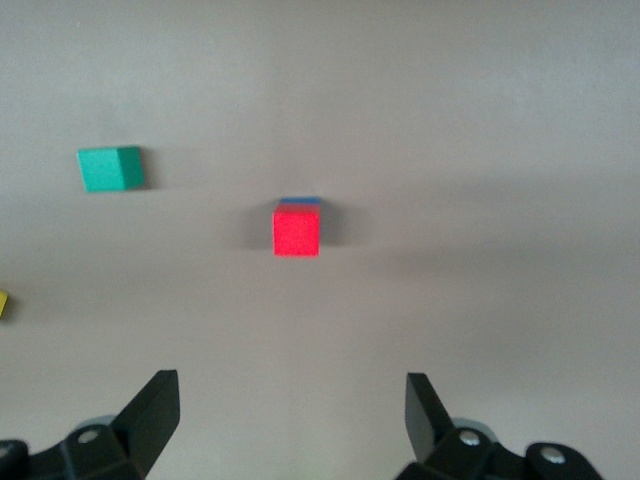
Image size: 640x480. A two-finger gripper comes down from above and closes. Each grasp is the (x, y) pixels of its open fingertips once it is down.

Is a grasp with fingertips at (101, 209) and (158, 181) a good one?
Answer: No

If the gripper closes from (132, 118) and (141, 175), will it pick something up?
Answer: No

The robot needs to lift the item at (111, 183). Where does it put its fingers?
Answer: [[114, 139], [119, 194]]

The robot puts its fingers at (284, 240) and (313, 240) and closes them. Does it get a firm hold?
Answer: No

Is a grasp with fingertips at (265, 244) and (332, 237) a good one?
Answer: Yes

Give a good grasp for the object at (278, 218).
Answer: [[268, 228], [328, 228]]

